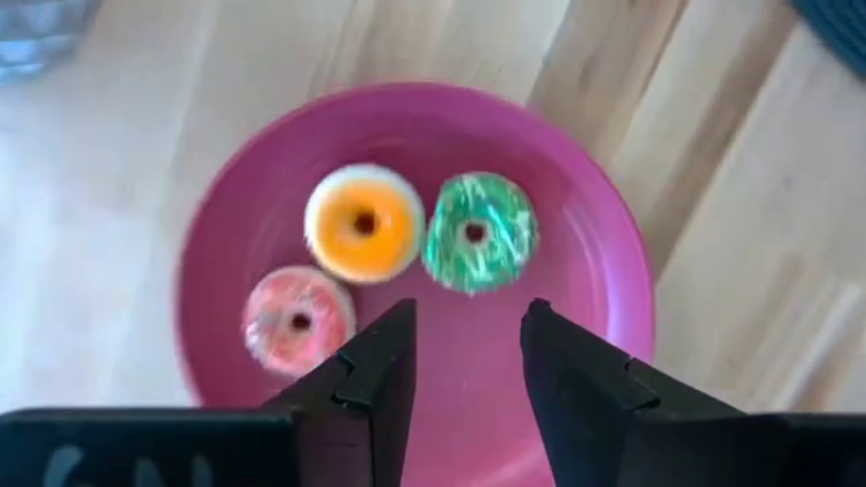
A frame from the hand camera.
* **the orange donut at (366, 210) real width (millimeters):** 49
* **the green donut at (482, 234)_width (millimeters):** 43
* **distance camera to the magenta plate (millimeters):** 179
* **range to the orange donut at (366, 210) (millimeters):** 183
